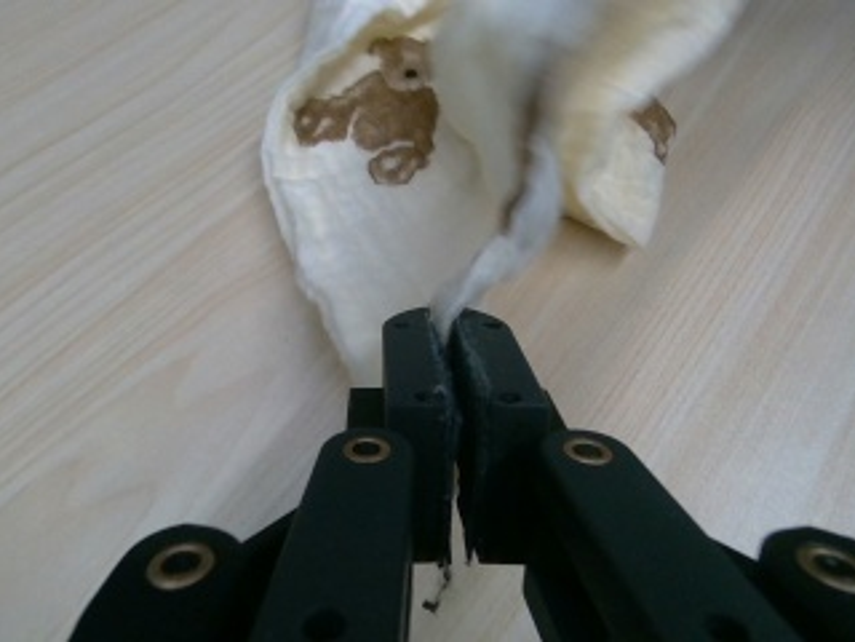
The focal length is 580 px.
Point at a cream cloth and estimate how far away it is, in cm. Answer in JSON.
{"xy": [407, 151], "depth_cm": 19.6}
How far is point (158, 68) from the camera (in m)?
0.238
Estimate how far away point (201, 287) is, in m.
0.182
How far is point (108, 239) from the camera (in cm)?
19.3
